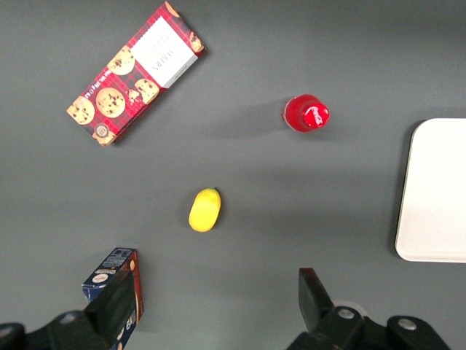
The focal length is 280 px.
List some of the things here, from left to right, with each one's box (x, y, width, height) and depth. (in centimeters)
- red cookie box: [67, 1, 138, 145], 43.4 cm
- red cookie box: [82, 248, 61, 102], 52.7 cm
- yellow mango: [189, 188, 32, 45], 48.9 cm
- red bottle: [281, 94, 49, 39], 32.0 cm
- white tray: [395, 119, 71, 143], 52.1 cm

